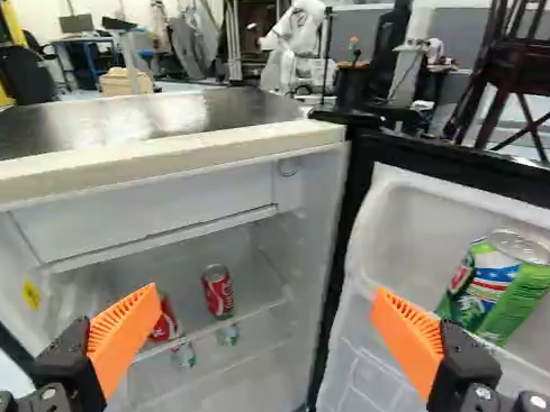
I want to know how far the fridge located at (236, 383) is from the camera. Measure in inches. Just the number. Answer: 28.3
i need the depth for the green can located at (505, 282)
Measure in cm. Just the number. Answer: 21.9
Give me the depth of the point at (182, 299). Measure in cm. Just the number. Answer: 61.6
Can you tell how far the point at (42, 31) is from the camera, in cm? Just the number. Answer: 544.1
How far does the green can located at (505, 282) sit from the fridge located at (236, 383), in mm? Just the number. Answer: 738
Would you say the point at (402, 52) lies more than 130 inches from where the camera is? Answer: No
